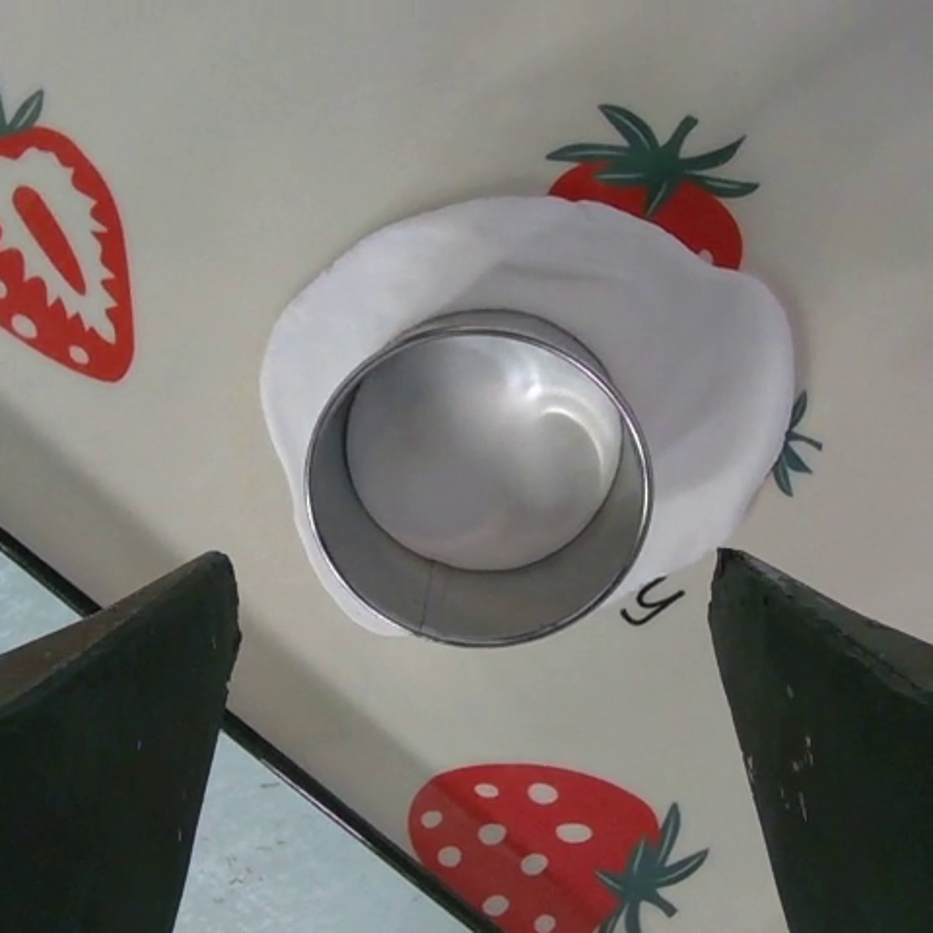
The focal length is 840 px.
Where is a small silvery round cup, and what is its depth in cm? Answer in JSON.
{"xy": [477, 490], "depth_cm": 20.5}
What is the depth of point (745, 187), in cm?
18.1
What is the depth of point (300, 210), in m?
0.19
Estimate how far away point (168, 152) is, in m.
0.18
